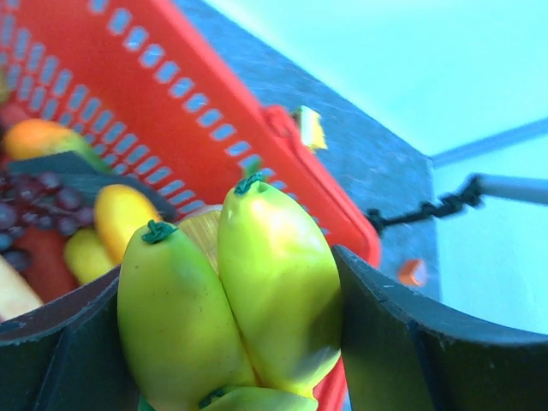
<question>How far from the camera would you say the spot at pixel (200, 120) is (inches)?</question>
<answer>11.7 inches, roughly.</answer>
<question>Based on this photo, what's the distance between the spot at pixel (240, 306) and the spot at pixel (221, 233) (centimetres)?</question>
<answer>Around 2.1 centimetres.</answer>
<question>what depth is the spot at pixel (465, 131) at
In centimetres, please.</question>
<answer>Maybe 92.2 centimetres.</answer>
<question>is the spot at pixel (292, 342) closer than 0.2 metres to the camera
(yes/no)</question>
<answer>yes</answer>
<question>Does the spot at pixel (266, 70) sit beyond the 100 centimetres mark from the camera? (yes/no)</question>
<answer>no</answer>
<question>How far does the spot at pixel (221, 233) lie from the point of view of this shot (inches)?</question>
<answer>That's 4.1 inches.</answer>
